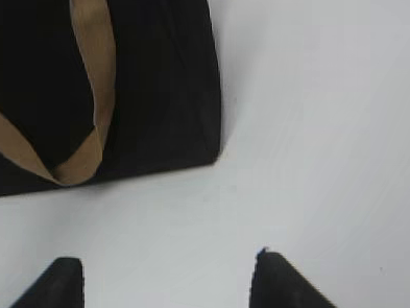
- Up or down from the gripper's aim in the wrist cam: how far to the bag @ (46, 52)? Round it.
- 1 centimeter up.
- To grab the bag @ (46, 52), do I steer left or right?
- Left.
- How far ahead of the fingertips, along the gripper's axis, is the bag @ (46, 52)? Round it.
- About 27 centimeters.
